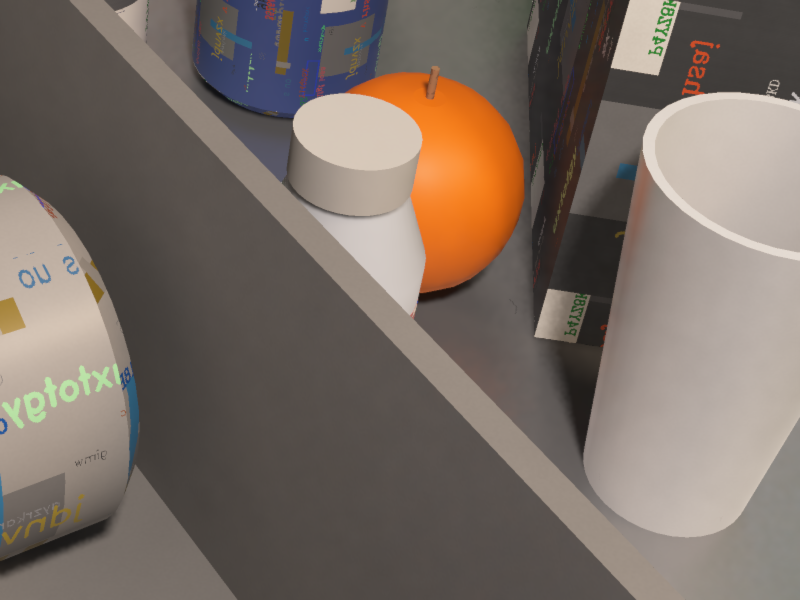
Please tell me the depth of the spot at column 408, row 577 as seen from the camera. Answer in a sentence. The spot at column 408, row 577 lies at roughly 338 millimeters from the camera.
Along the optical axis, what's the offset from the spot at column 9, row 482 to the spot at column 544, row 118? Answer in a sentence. The depth offset of the spot at column 544, row 118 relative to the spot at column 9, row 482 is 200 millimeters.
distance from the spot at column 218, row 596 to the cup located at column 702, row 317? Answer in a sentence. As the crow flies, the spot at column 218, row 596 to the cup located at column 702, row 317 is 137 millimeters.
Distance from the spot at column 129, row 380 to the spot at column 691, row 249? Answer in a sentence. Measured point to point, the spot at column 691, row 249 and the spot at column 129, row 380 are 134 millimeters apart.
